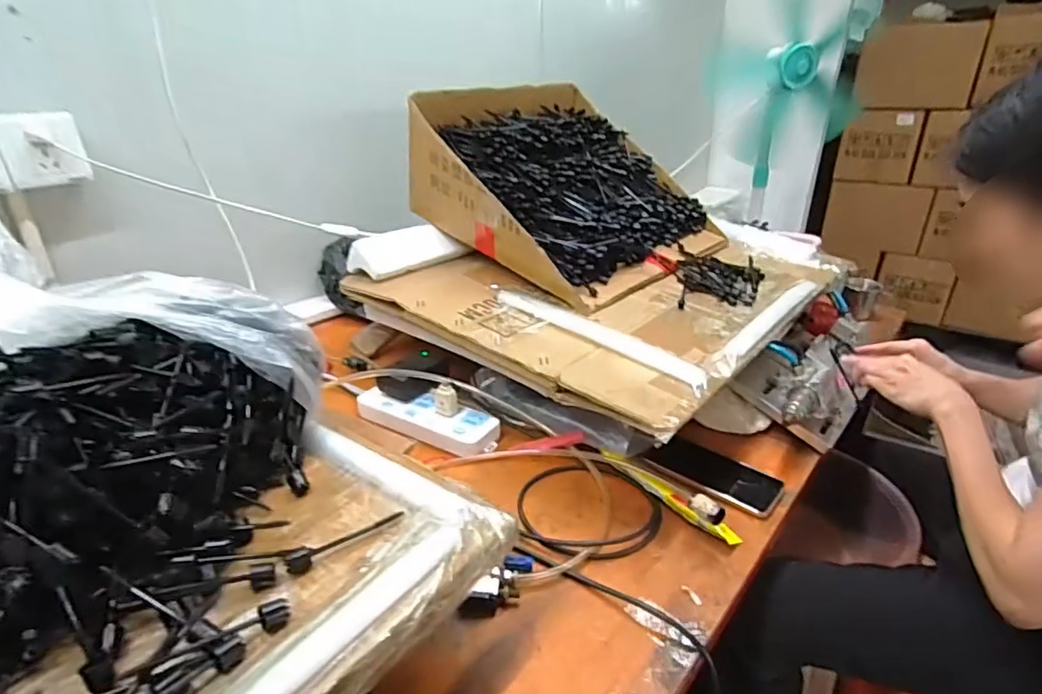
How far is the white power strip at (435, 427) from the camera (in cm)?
76.7
